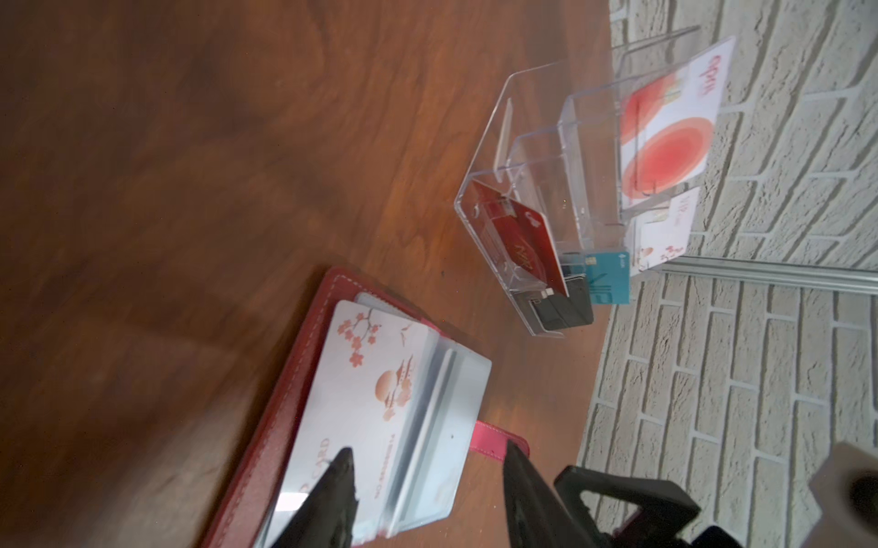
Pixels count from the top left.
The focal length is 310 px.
Operator: Measure the gap from the fingertips to the red-circle card located at (x=664, y=142). Roughly is fine.
Robot: 22 cm
Operator: how much left or right till im lined up with the teal card located at (x=610, y=280)
Roughly is fine.
Robot: 16 cm right
Operator: you're the gripper. is the white blossom card located at (x=361, y=380) less than 9.2 cm from your fingertips? True or false?
Robot: true
Operator: How far in front of the end effector tip, along its axis, is the red card located at (x=518, y=242)? Roughly is fine.
Robot: 12 cm
Operator: is the red card located at (x=518, y=242) left of the jaws
True or false?
Robot: false
Operator: Robot, how far forward along the tool axis is the teal card located at (x=610, y=280) from your fingertips? Roughly is fine.
Robot: 17 cm
